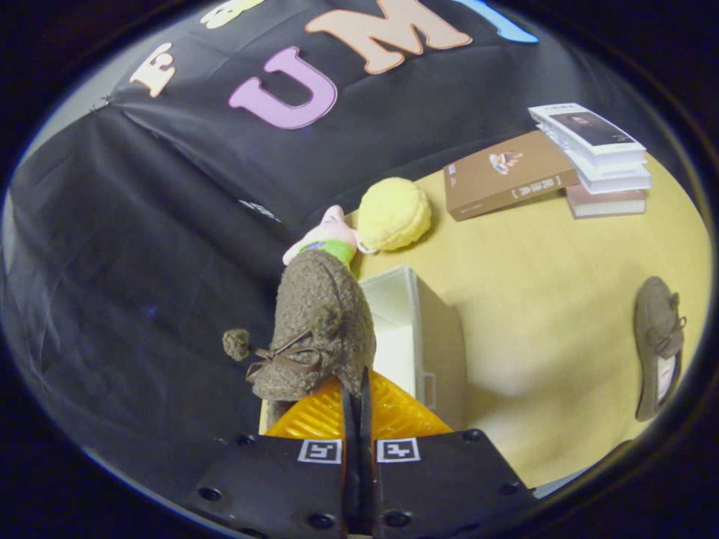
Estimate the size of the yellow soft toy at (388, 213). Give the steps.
True size ≈ 14.7 cm
Edges: (358, 216), (431, 210)
Apparent size = √((431 − 358)² + (216 − 210)²) = 73 px
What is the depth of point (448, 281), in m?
0.415
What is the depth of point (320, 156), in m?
0.724
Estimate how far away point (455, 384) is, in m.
0.256
